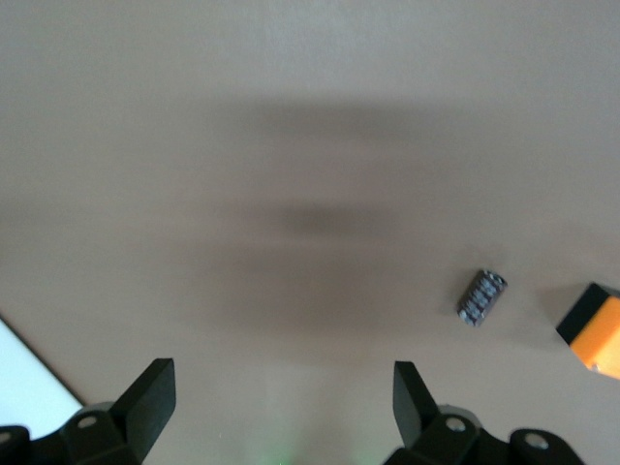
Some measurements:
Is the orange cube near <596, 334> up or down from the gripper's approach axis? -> Move the gripper down.
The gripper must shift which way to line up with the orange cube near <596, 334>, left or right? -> I'm going with right.
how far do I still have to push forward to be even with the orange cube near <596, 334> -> About 0.234 m, forward only.
